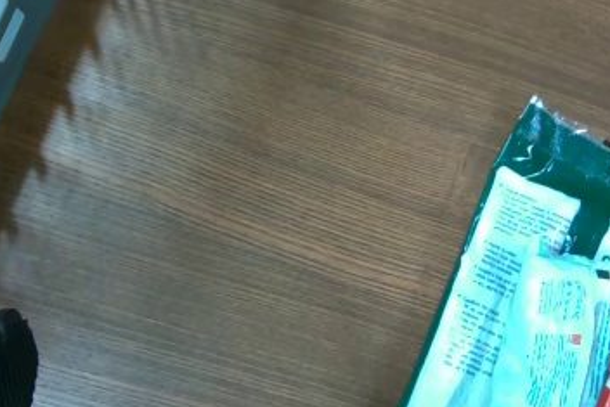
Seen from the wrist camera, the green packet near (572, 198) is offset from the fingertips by 141 millimeters right.
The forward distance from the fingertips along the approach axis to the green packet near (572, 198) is 206 millimeters.
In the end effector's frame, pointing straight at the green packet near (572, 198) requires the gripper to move down.
